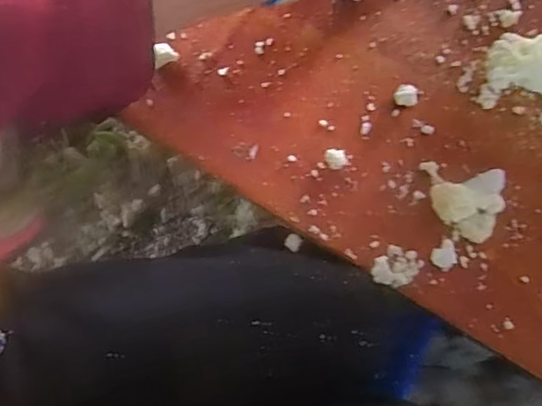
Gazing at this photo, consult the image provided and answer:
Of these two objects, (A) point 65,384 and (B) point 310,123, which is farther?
(B) point 310,123

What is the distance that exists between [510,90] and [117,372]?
13.20 inches

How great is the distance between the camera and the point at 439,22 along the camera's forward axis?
0.397m

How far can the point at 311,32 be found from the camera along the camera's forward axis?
38.7cm

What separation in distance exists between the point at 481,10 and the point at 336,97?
136 millimetres

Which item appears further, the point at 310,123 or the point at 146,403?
the point at 310,123

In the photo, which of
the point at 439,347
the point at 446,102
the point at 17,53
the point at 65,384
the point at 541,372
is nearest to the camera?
the point at 17,53

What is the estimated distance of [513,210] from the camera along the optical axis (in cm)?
36.4

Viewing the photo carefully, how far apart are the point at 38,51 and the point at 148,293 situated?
156 millimetres

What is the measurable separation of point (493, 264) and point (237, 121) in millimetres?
201

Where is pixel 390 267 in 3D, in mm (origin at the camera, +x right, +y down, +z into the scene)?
(79, 43, 345)

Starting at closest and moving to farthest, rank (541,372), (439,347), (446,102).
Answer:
(541,372) < (446,102) < (439,347)

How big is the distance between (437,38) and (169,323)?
0.934 feet

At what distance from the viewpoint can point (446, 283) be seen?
34.9 centimetres

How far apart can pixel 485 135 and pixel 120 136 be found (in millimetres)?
496

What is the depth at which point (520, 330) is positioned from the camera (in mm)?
344

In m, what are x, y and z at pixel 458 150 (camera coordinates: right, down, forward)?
(0.133, -0.037, 0.372)

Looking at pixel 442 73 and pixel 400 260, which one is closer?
pixel 400 260

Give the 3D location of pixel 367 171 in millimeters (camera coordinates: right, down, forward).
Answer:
(67, -22, 363)

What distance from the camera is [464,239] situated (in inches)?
14.01

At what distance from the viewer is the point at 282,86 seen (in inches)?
14.70

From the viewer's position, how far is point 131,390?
0.312 meters

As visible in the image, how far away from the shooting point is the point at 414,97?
37.1 centimetres
